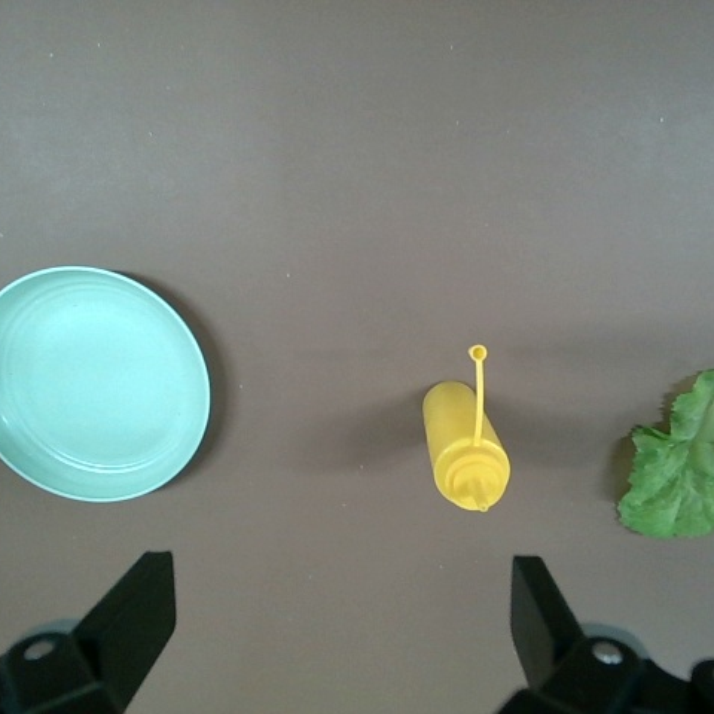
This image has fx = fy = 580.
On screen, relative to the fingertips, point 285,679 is lower.
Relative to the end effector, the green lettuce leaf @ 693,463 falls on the right.
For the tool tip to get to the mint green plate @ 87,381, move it 9.4 in left, 0.2 in up and 12.8 in forward.
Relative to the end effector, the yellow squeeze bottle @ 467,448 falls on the right.
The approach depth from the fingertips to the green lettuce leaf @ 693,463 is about 12.8 in.
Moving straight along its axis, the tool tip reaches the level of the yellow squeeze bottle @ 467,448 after 7.3 in.
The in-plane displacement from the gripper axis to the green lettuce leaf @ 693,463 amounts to 11.1 in right and 2.7 in down.
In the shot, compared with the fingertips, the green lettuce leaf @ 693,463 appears higher.
